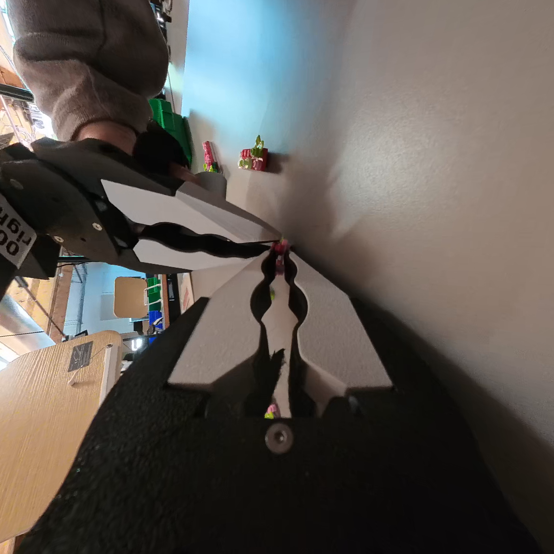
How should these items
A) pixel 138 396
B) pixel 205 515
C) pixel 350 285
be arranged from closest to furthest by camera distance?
pixel 205 515, pixel 138 396, pixel 350 285

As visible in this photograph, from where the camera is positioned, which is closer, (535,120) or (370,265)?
(535,120)

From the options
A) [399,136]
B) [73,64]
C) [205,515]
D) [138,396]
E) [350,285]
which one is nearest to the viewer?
[205,515]

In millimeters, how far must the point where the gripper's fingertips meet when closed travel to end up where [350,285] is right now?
57

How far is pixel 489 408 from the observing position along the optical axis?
6.7 cm

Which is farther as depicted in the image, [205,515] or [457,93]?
[457,93]

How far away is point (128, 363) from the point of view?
3141mm

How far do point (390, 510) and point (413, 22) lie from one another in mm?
140

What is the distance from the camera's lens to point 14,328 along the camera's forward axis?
3.474 metres

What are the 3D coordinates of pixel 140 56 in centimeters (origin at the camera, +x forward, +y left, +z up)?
(15.8, 9.3, 15.0)

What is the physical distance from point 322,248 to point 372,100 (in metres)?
0.068

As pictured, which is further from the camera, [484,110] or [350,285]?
[350,285]

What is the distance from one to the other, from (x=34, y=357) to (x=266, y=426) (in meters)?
0.739

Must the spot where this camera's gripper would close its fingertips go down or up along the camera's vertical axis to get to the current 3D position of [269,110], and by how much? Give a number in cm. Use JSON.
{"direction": "up", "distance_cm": 11.2}

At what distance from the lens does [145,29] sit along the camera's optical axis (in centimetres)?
15.4

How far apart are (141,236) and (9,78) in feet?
24.447

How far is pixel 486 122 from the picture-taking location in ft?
0.215

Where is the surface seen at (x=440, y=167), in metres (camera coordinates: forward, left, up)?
(0.076, -0.053, 0.036)

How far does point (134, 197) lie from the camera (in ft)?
0.425

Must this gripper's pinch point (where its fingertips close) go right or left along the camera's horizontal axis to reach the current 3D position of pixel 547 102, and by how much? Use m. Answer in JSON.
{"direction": "right", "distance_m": 0.064}

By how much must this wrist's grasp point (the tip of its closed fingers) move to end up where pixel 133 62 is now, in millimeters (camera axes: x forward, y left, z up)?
(5, 97, 130)

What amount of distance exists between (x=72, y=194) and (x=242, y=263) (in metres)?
0.139

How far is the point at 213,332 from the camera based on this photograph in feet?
0.261

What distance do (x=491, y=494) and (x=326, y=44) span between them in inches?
7.12

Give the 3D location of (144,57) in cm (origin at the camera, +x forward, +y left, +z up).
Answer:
(16.0, 9.1, 15.1)

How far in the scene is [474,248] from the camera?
69 millimetres

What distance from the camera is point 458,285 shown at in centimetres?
7.2
